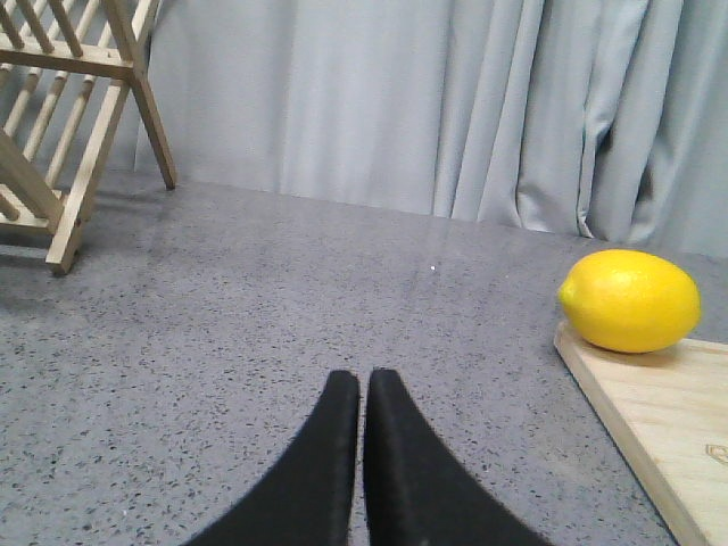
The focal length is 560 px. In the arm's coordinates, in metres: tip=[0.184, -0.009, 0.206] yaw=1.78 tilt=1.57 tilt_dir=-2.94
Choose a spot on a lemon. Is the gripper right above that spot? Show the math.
Lemon: at (628, 300)
Spot straight below the gripper: below the picture
Offset right in the picture ~ 0.167 m
Offset up in the picture ~ 0.201 m
Picture right, in the arm's axes = (cos(yaw), sin(yaw)) = (cos(1.78), sin(1.78)) = (-0.208, 0.978)
Picture up, in the arm's axes = (-sin(yaw), cos(yaw)) = (-0.978, -0.208)
Move = offset right * picture right + offset up * picture up = 0.167 * (-0.208, 0.978) + 0.201 * (-0.978, -0.208) = (-0.231, 0.122) m
Target = tip + move = (0.184, -0.009) + (-0.231, 0.122) = (-0.047, 0.113) m
Length of the move = sqrt((-0.231)**2 + 0.122**2) = 0.261 m
Lined up (within 0.02 m)? 0.261 >= 0.02, so no
